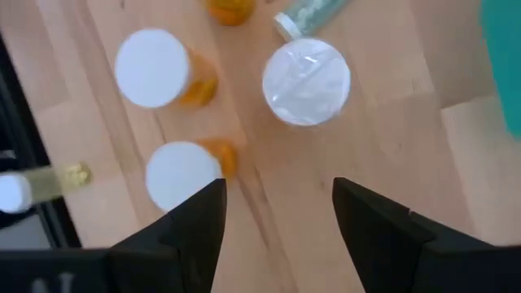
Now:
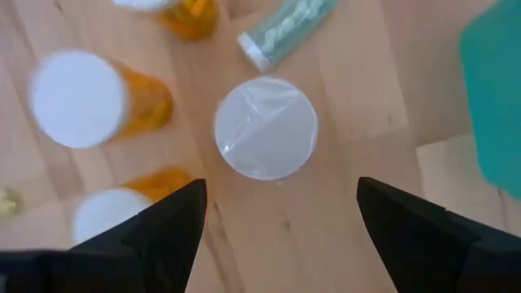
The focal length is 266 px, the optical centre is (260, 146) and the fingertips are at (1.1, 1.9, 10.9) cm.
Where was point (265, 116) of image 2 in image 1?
[307, 69]
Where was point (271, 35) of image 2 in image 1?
[304, 12]
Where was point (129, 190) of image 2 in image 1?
[191, 142]
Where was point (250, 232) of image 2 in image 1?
[289, 195]
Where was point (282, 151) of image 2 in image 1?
[321, 98]
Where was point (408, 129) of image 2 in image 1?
[433, 92]
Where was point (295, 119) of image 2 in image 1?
[332, 70]
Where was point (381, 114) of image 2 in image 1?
[406, 79]
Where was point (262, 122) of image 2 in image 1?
[304, 75]
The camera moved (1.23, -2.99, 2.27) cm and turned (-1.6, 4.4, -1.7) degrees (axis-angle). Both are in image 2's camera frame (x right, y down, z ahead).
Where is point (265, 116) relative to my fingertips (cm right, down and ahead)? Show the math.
Match in image 1: (307, 69)
Lens distortion: small
Corrected for the turn = (307, 69) rotated by (1.6, -4.4, 1.7) degrees = (289, 63)
Parallax in y = 63 − 116 = -53 px
Pixels from centre = 63 − 146 = -83 px
Depth = (focal length × move down − pixels from centre × move ahead) ÷ parallax = (266 × (-2.99) − (-83) × 2.27) ÷ (-53) = (-795.34 − (-188.41)) ÷ (-53) = -606.93 ÷ (-53) = 11.5 cm
Right of the camera = (x − centre x) × depth ÷ focal length = (265 − 260) × 11.5 ÷ 266 = 0.2 cm
Down from the camera = (y − centre y) × depth ÷ focal length = (116 − 146) × 11.5 ÷ 266 = -1.3 cm
Offset = (right, down, depth) − fingertips = (0.2, -1.3, 11.5) − (1.1, 1.9, 10.9) = (-0.9, -3.2, 0.6) cm
Between the fingers? no
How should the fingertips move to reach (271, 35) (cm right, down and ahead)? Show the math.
Match in image 1: (304, 12)
Lens distortion: small
Corrected for the turn = (304, 12) rotated by (1.6, -4.4, 1.7) degrees = (288, 5)
Parallax in y = 5 − 35 = -30 px
Pixels from centre = 5 − 146 = -141 px
Depth = (focal length × move down − pixels from centre × move ahead) ÷ parallax = (266 × (-2.99) − (-141) × 2.27) ÷ (-30) = (-795.34 − (-320.07)) ÷ (-30) = -475.27 ÷ (-30) = 15.8 cm
Right of the camera = (x − centre x) × depth ÷ focal length = (271 − 260) × 15.8 ÷ 266 = 0.7 cm
Down from the camera = (y − centre y) × depth ÷ focal length = (35 − 146) × 15.8 ÷ 266 = -6.6 cm
Offset = (right, down, depth) − fingertips = (0.7, -6.6, 15.8) − (1.1, 1.9, 10.9) = (-0.4, -8.5, 4.9) cm
Between the fingers? no
